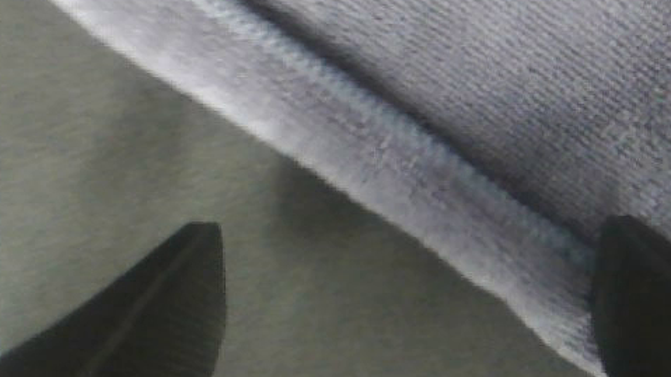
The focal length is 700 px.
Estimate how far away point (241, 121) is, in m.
0.13
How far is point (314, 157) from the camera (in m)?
0.13
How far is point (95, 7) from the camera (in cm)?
12.9
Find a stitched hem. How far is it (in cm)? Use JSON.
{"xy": [377, 112], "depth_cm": 12.9}
